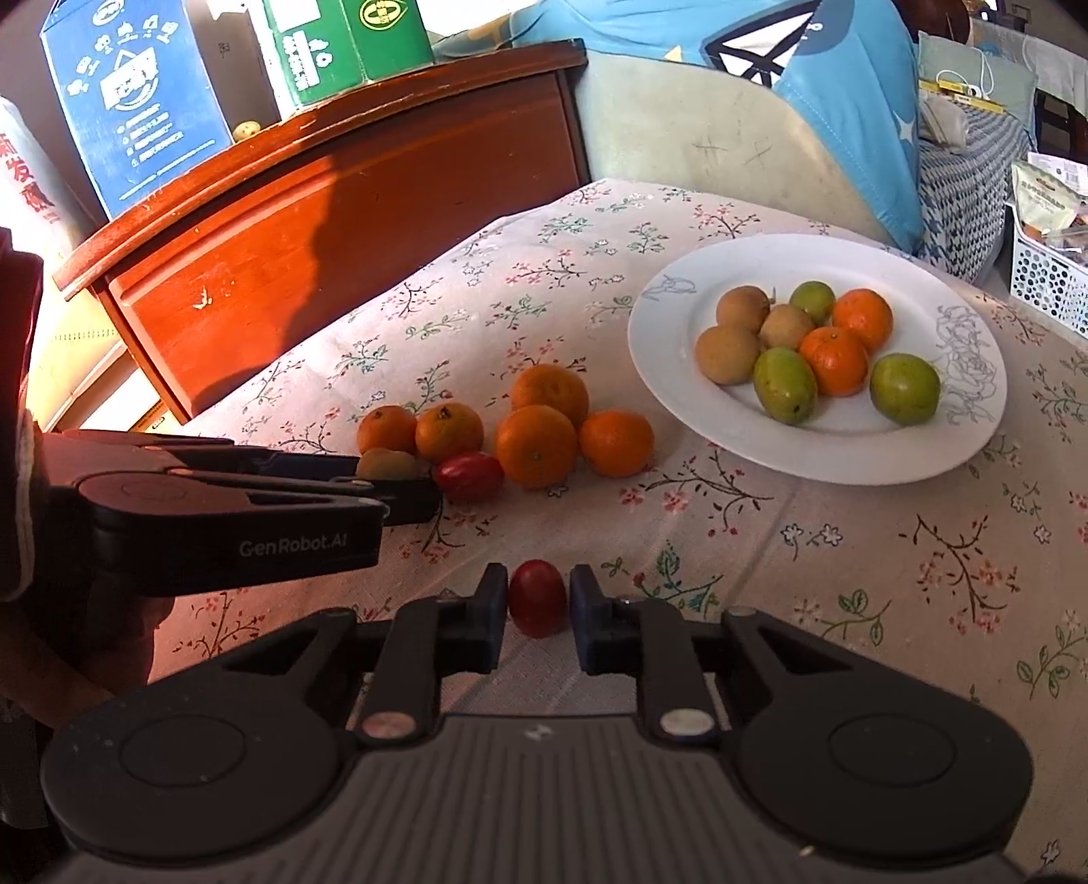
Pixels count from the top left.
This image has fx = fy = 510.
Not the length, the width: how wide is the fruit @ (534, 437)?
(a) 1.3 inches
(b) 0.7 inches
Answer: a
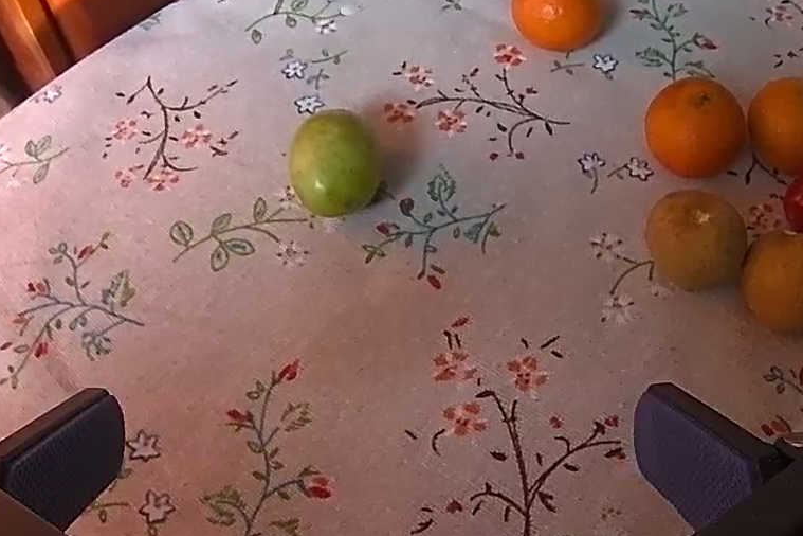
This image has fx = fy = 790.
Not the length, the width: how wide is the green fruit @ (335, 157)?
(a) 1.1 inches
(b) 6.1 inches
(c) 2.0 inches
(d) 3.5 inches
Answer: a
